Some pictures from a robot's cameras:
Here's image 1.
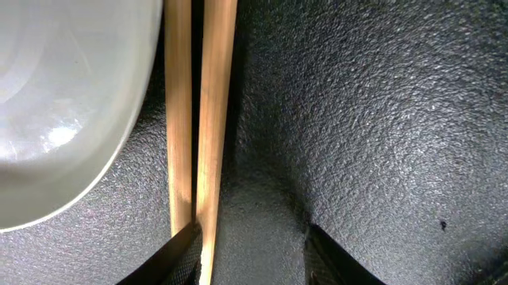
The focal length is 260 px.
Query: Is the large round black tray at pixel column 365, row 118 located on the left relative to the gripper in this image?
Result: Nope
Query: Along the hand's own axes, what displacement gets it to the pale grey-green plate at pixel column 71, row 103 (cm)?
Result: Left by 5.7 cm, up by 4.9 cm, forward by 0.6 cm
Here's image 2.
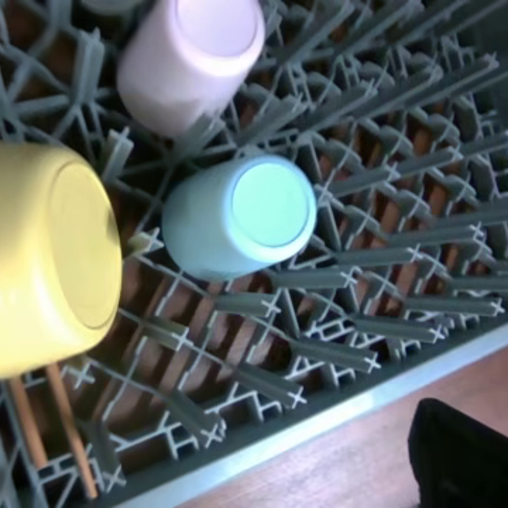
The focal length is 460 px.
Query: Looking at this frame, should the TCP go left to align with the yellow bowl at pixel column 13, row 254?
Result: Yep
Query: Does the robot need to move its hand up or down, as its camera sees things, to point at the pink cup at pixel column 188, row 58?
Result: Up
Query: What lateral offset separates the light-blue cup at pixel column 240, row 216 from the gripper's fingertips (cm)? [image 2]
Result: Right by 2.4 cm
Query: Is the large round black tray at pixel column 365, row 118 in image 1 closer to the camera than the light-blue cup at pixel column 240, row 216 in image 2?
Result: Yep
